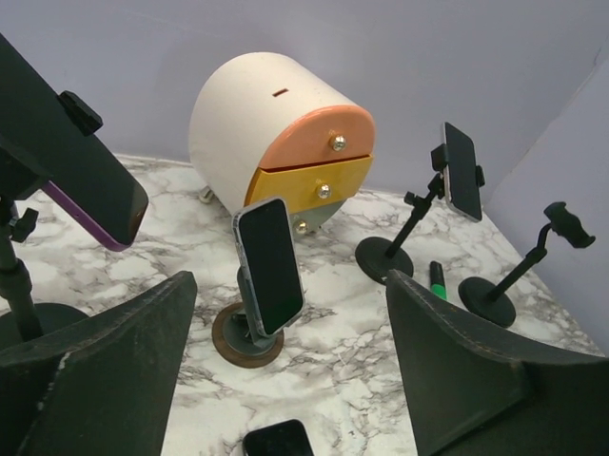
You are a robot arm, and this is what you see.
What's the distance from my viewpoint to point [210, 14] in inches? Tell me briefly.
Point [210, 14] sits about 21.3 inches away.
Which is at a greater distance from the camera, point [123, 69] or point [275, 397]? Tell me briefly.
I think point [123, 69].
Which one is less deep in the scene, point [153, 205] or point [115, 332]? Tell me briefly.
Pretty sure it's point [115, 332].
